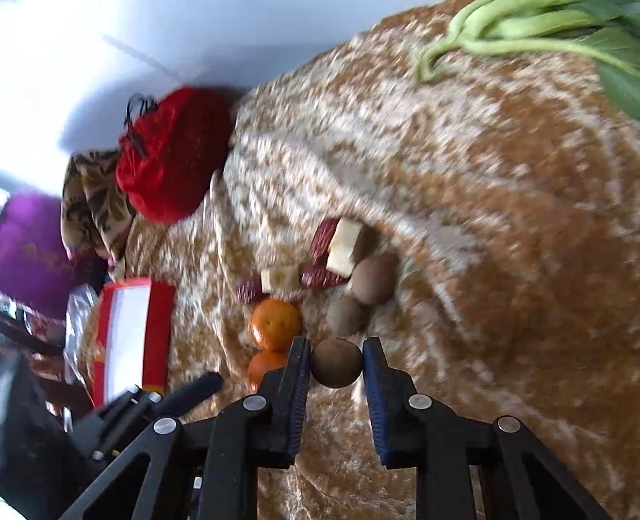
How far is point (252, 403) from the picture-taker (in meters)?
0.07

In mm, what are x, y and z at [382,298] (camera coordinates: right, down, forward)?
(32, 20, 152)

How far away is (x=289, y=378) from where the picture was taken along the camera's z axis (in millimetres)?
88

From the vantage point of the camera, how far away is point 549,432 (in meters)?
0.08

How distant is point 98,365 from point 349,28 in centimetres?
60.7

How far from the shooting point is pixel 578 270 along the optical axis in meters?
0.09

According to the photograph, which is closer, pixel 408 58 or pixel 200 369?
pixel 408 58

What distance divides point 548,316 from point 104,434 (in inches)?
10.22

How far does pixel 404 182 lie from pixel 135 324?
1.269 feet

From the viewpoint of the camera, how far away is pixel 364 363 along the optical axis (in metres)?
0.11

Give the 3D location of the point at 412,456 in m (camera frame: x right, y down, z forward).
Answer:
(0.022, 0.048, 0.059)

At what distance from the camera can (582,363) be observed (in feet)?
0.28

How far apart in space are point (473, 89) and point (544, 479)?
19.3cm

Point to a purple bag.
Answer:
(30, 251)

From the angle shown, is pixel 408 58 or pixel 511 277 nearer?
pixel 511 277

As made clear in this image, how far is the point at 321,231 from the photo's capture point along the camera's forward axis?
0.18m

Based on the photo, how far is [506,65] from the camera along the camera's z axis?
132 millimetres

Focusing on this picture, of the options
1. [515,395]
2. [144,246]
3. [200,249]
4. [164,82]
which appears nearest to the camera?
[515,395]
